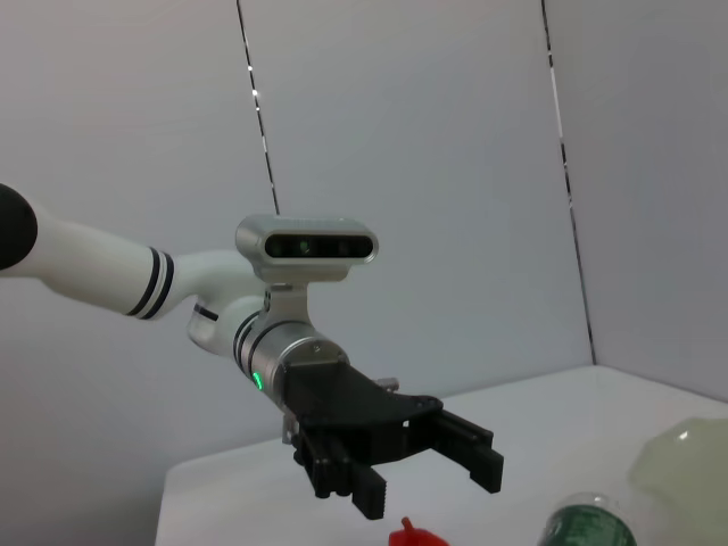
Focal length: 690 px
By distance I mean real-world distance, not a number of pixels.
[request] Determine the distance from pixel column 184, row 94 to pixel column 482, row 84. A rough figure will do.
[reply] 0.38 m
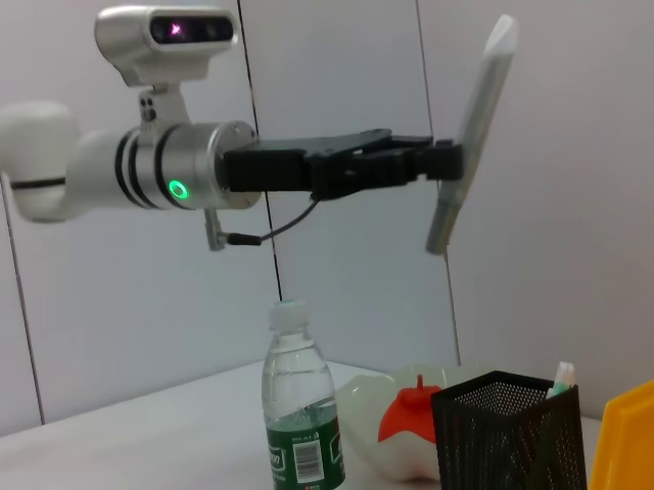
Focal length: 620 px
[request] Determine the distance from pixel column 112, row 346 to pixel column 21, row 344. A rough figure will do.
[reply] 0.12 m
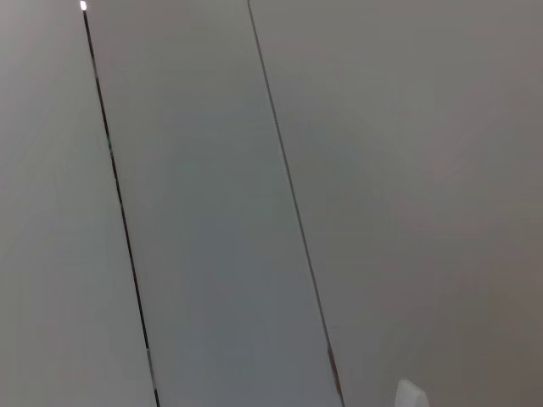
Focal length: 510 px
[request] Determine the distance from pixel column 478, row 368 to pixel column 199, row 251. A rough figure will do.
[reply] 0.39 m
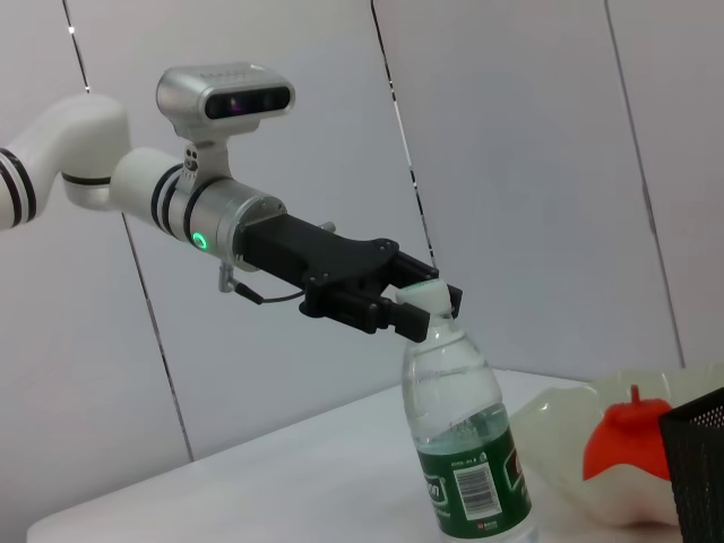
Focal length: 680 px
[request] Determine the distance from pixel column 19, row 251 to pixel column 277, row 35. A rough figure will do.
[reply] 0.42 m
